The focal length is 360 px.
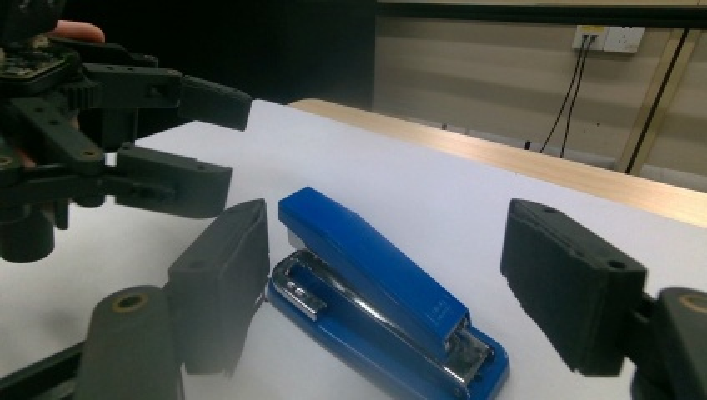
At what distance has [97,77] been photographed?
17.6 centimetres

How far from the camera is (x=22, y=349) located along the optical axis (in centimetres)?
19.7

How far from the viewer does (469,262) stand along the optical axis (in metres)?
0.236

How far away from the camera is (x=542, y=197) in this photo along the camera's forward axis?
29.2cm

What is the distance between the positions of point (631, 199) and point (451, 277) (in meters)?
0.219

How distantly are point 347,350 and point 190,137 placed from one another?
36.0 cm

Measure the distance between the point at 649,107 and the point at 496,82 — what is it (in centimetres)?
46.9

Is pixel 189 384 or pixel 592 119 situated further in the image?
pixel 592 119

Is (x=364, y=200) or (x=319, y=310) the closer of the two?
(x=319, y=310)

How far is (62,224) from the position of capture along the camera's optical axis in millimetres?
133

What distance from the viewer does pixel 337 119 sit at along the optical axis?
1.721 feet

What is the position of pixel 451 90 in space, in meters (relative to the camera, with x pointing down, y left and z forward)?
(-0.433, -0.391, 1.442)

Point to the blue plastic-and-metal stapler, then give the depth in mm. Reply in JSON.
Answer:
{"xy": [376, 317], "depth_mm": 177}

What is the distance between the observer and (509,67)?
1.277 metres

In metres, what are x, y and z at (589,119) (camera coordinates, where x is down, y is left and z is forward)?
(-0.272, -0.800, 1.217)

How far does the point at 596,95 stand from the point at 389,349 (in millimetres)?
1332

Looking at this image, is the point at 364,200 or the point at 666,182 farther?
the point at 666,182

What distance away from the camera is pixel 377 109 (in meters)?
1.687
